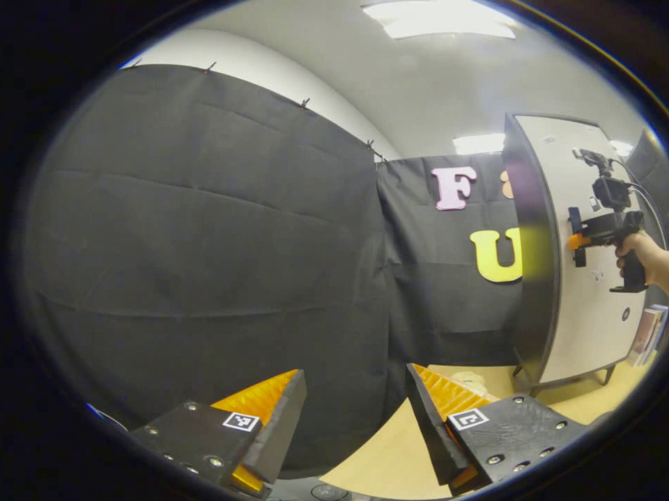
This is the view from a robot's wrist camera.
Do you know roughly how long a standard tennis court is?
About 24 meters (78 feet).
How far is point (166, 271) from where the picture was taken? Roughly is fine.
About 48 cm
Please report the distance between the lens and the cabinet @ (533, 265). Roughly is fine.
About 47 cm
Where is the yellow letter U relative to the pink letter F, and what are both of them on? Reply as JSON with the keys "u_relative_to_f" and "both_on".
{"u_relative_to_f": "below and to the right", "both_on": "black cloth"}
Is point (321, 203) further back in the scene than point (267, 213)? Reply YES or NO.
YES
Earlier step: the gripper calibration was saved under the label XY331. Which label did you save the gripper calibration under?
The gripper calibration was saved under the label XY331.
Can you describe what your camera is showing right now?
A fisheye view of a room shows black cloth hung along the walls, colorful letters on it, a pale-fronted cabinet with a hand holding a black device near it, and two gripper fingers with orange parts at the bottom.
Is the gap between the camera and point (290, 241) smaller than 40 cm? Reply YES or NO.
NO
